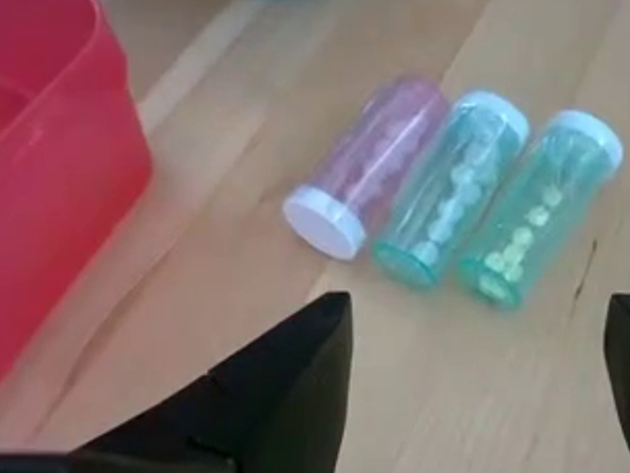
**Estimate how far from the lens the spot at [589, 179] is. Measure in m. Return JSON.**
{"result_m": 0.199}

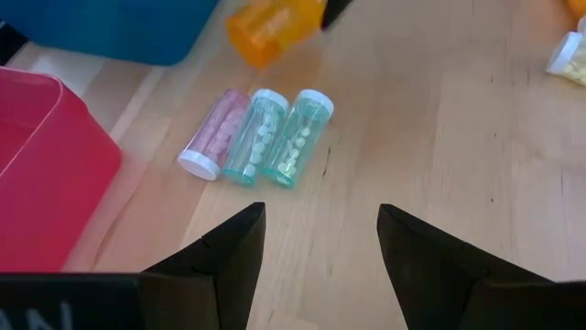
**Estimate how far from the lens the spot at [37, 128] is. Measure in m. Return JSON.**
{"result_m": 0.148}

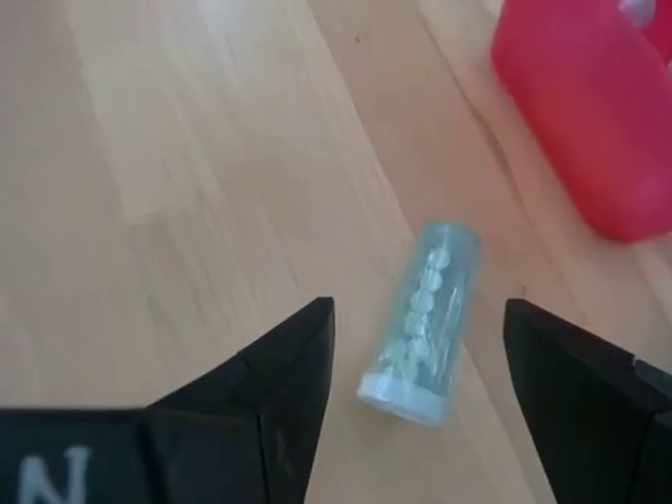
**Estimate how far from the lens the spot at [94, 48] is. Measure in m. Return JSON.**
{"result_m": 0.186}

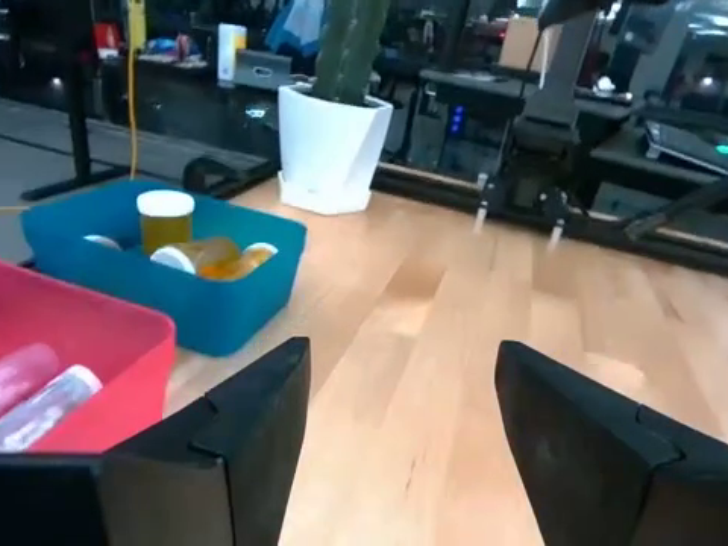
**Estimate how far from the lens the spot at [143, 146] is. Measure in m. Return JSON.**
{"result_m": 3.508}

